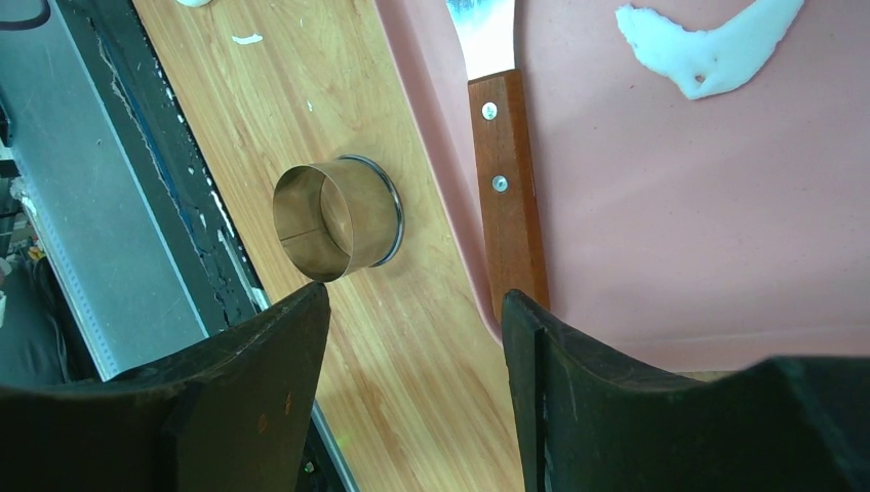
Is there more horizontal room between the pink tray located at (705,194) and the right edge of the photo than between it and the left edge? no
To set a cup down right next to the pink tray located at (705,194), which side of the image should it go on, left or right? right
